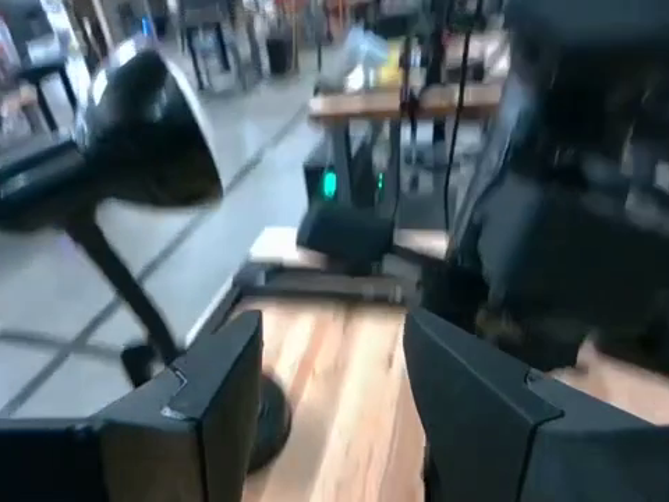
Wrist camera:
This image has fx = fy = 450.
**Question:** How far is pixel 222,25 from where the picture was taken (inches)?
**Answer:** 220.8 in

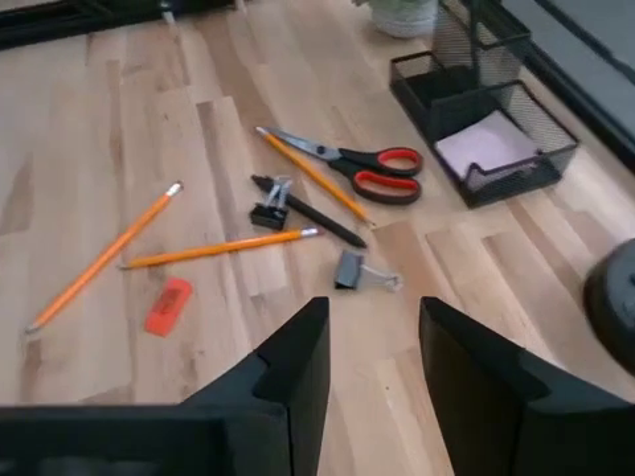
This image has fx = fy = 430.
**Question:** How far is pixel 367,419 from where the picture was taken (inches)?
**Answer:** 12.1 in

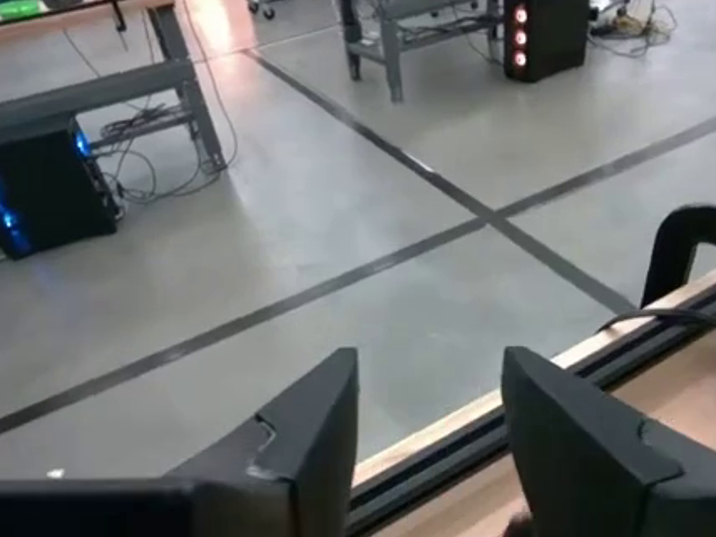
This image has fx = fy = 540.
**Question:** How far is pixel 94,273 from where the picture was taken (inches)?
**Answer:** 89.4 in

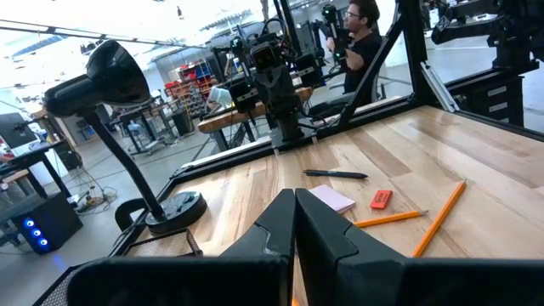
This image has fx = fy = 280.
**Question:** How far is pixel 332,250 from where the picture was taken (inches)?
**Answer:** 2.4 in

